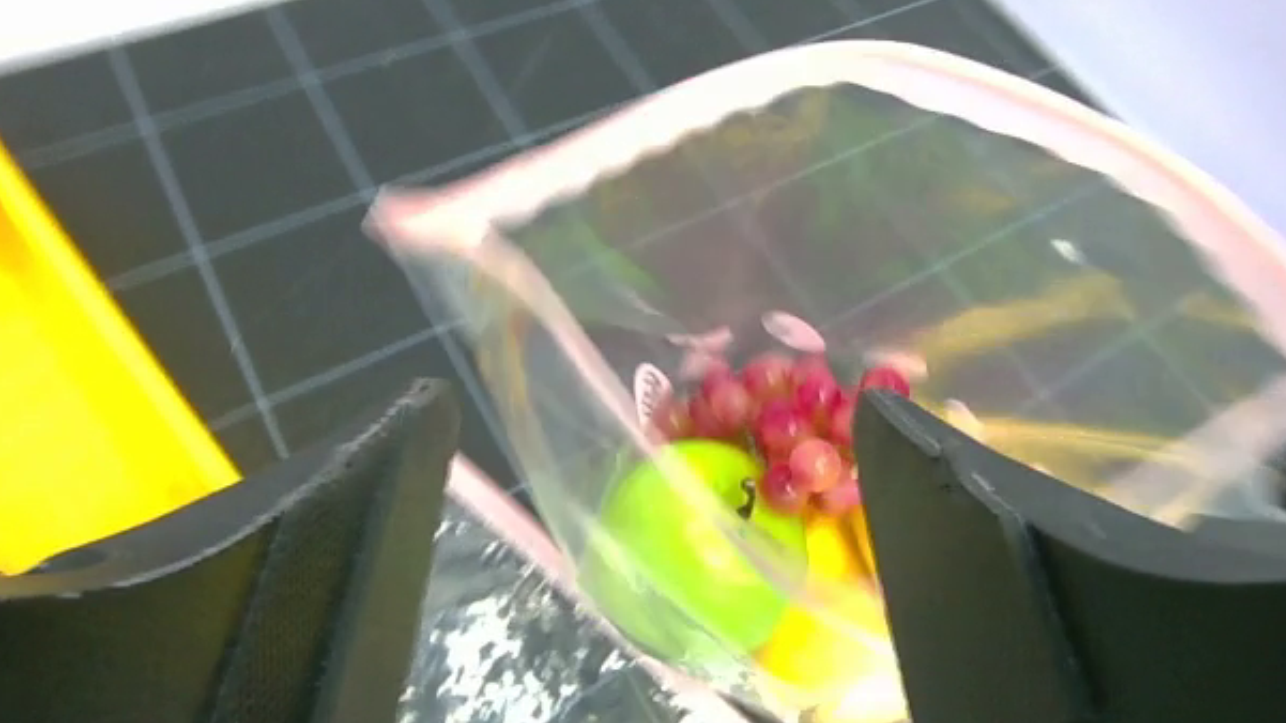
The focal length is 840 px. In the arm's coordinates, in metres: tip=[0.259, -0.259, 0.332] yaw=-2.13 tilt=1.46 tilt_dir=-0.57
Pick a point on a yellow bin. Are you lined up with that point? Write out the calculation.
Yellow bin: pixel (97, 448)
Going straight down, the gripper lands at: (559, 689)
Gap right in the image ≈ -0.245 m
Gap up in the image ≈ 0.106 m
Image right, in the arm's axes = (cos(yaw), sin(yaw)) = (cos(-2.13), sin(-2.13)) = (-0.531, -0.848)
Image up, in the arm's axes = (-sin(yaw), cos(yaw)) = (0.848, -0.531)
Move = gap right · image right + gap up · image up = -0.245 · (-0.531, -0.848) + 0.106 · (0.848, -0.531) = (0.220, 0.151) m
Goal = tip + move = (0.259, -0.259) + (0.220, 0.151) = (0.479, -0.108) m
Distance to move = √(0.220² + 0.151²) = 0.267 m
Lined up (within 0.02 m)? 0.267 ≥ 0.02, so no
